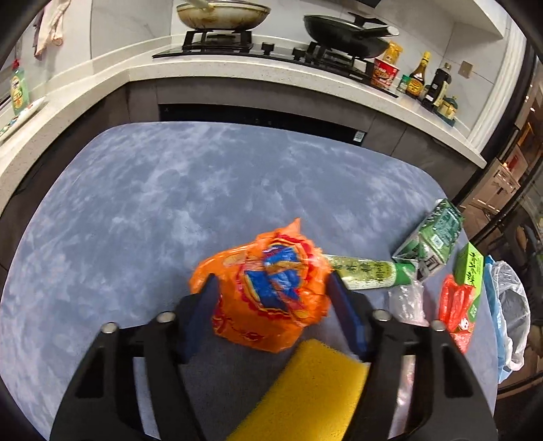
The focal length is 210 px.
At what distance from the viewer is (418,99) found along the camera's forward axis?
2.230ft

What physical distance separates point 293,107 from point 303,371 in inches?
20.82

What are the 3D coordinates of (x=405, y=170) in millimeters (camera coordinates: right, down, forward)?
(239, -90, 313)

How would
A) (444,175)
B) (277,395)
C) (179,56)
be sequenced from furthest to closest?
(444,175) → (179,56) → (277,395)

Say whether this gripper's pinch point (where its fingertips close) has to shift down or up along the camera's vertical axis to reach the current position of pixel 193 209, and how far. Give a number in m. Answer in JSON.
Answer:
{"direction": "up", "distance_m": 0.045}

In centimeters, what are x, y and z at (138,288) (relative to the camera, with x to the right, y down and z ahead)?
(-10.5, 5.4, 13.4)

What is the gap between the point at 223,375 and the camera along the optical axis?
0.11 m

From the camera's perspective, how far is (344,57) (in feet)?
1.86

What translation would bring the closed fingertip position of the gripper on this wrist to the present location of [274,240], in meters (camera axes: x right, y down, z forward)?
(0.002, -0.023, -0.011)

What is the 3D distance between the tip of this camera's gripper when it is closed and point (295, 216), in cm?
8.4

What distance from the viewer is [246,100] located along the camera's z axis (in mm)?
454

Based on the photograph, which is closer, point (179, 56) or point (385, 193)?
point (385, 193)

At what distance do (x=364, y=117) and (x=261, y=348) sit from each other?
575mm

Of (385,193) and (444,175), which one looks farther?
(444,175)

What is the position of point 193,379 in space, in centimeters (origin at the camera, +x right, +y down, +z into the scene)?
(-5.3, 10.7, 10.2)

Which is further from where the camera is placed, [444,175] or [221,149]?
[444,175]

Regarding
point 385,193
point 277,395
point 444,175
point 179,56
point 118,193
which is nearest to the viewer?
point 277,395

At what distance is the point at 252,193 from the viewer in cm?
21.3

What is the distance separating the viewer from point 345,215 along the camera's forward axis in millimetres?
214

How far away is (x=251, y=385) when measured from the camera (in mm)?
107

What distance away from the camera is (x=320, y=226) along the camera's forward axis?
199 millimetres

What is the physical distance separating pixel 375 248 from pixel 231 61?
46.7 cm

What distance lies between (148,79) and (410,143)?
777mm

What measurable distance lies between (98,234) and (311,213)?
21.9 cm

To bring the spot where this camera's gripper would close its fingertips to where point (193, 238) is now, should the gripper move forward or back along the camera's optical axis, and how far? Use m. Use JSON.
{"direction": "forward", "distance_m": 0.040}

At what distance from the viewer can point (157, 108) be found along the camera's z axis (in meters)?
0.44

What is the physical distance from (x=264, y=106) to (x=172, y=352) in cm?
53.0
